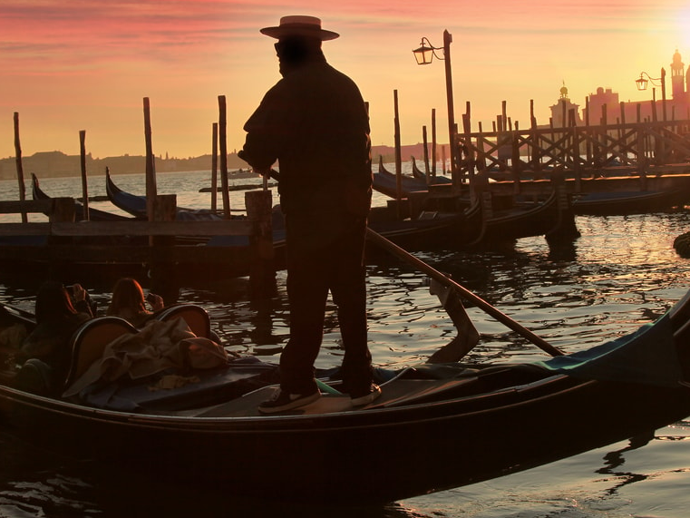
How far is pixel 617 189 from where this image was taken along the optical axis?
882 inches

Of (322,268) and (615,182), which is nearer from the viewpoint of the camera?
(322,268)

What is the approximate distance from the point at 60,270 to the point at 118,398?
32.4 feet

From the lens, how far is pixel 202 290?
550 inches

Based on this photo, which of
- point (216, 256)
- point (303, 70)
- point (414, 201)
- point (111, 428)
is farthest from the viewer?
point (414, 201)

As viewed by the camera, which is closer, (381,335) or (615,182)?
(381,335)

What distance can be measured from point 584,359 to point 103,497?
2.43 m

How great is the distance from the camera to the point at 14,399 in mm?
5368

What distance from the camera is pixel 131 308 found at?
5587mm

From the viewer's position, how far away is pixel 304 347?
3.97m

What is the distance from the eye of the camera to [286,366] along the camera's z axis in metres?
4.02

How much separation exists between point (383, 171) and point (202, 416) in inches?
734

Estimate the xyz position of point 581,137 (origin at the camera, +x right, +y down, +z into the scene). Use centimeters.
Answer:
(558, -287, 2390)

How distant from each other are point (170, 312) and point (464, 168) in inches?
744

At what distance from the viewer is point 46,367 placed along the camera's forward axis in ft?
17.3

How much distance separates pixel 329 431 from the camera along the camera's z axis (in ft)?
12.8

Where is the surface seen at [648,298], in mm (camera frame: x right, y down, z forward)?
(3090, 406, 10281)

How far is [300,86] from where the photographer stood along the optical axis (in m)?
3.72

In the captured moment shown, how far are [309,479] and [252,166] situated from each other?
1279 mm

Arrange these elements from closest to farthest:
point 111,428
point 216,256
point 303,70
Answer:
point 303,70
point 111,428
point 216,256

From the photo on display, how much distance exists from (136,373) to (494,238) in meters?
12.3

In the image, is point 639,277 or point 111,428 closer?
point 111,428

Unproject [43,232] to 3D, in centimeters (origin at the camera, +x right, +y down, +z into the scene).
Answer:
(-380, -33, 1296)
